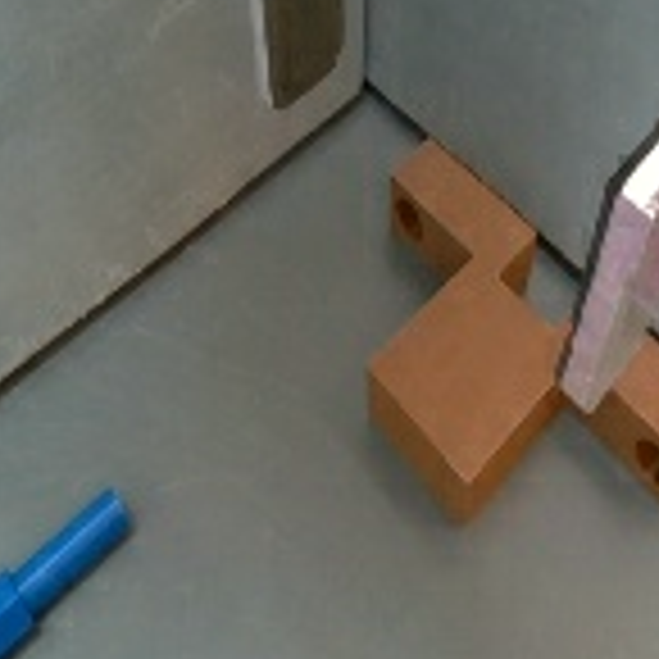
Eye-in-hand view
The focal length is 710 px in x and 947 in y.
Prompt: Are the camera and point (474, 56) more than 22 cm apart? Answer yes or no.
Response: yes

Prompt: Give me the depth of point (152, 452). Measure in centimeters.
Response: Approximately 32.9 cm.

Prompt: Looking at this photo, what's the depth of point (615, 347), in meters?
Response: The camera is 0.132 m from point (615, 347).

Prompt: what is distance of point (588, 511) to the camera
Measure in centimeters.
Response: About 29.9 cm from the camera.

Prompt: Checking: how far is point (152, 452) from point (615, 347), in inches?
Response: That's roughly 9.5 in.

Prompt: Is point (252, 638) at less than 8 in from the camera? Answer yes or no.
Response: no

